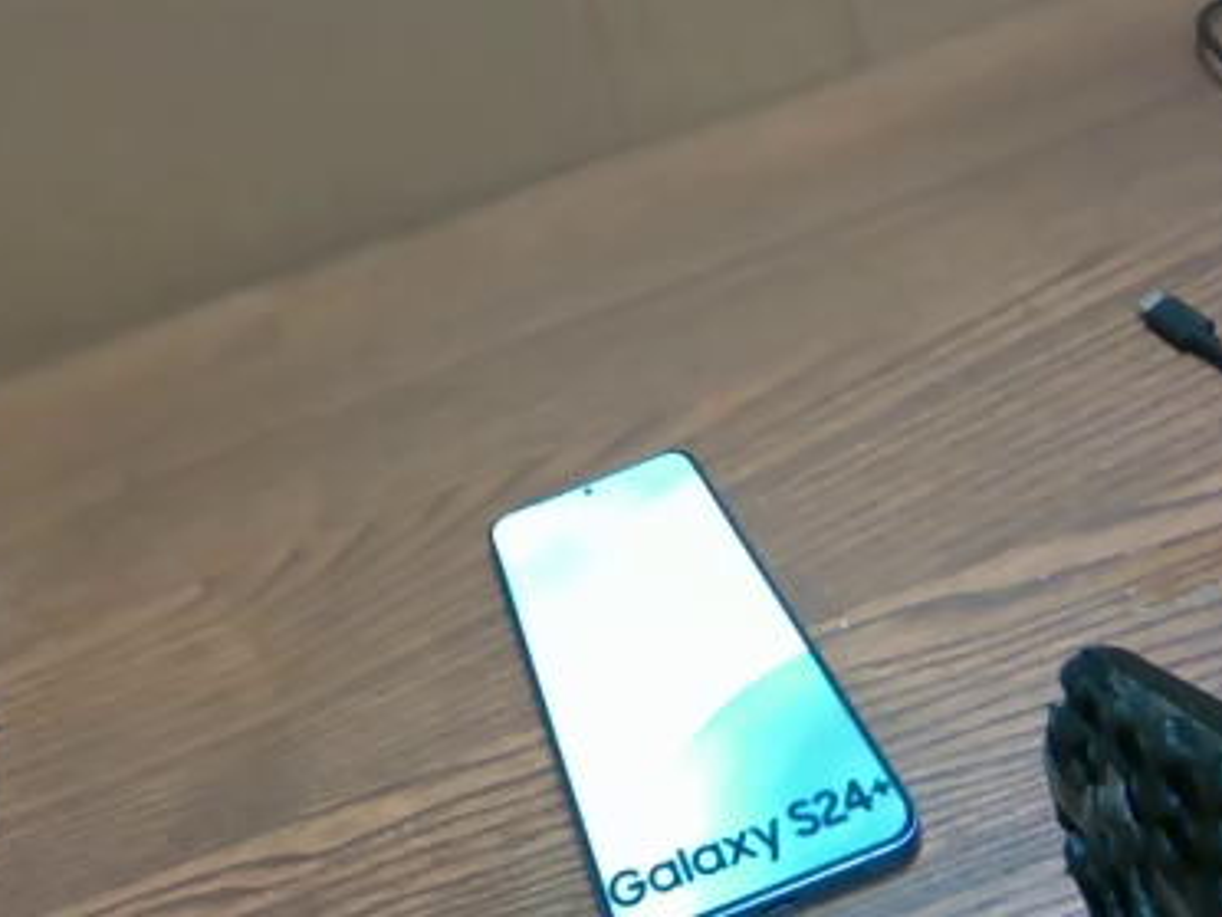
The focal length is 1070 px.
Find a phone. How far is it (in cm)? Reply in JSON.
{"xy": [740, 803], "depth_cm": 26.1}
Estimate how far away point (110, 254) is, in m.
0.642
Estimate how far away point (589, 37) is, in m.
0.613
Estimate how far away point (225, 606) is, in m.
0.397
